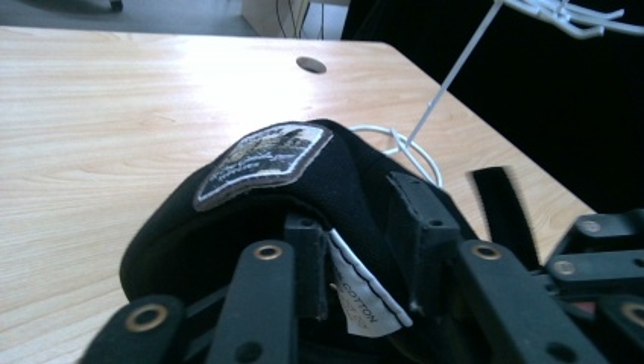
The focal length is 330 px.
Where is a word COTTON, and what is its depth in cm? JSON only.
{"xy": [359, 302], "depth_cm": 9.0}
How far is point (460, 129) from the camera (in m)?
0.506
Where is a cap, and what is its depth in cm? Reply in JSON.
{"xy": [319, 188], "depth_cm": 9.1}
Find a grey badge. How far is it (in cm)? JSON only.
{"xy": [263, 161], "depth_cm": 10.1}
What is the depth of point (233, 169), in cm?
10.2
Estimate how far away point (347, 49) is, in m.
0.594
